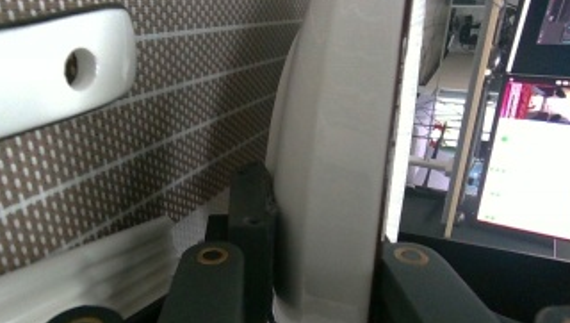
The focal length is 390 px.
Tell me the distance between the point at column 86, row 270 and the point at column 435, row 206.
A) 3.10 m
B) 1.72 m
B
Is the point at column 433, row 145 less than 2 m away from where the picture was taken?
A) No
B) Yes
A
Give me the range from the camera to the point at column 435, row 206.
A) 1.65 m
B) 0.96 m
A
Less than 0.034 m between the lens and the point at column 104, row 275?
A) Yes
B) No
B
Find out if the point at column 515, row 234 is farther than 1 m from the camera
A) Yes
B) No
A
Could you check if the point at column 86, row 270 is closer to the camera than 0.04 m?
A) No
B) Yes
A
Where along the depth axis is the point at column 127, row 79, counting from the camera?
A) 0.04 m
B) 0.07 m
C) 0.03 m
B
